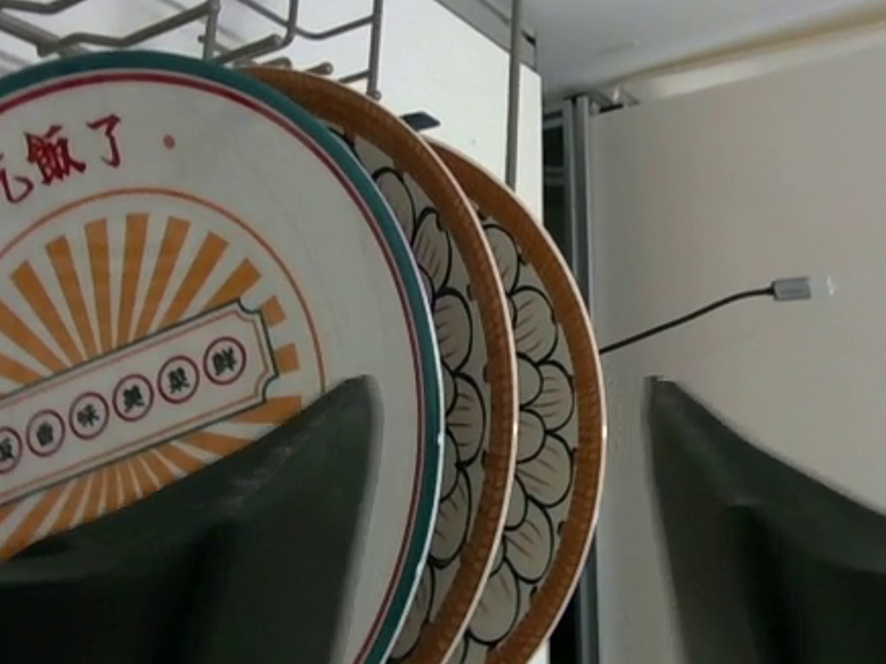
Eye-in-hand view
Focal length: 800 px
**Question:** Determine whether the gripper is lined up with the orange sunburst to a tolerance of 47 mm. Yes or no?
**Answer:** no

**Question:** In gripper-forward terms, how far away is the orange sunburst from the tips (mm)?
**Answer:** ~42 mm

